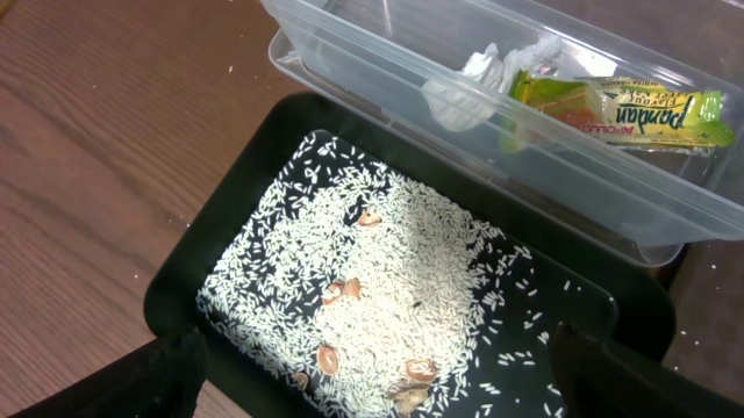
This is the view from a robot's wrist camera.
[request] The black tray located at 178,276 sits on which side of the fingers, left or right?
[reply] My answer: left.
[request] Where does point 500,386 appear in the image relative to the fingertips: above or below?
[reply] In the image, point 500,386 is below the fingertips.
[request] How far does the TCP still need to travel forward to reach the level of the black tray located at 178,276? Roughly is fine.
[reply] About 14 centimeters.
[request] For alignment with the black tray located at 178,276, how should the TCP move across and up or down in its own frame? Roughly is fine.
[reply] Move the gripper 13 centimeters to the left and 8 centimeters down.
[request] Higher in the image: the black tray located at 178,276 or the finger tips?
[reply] In the image, the black tray located at 178,276 appears higher than the finger tips.
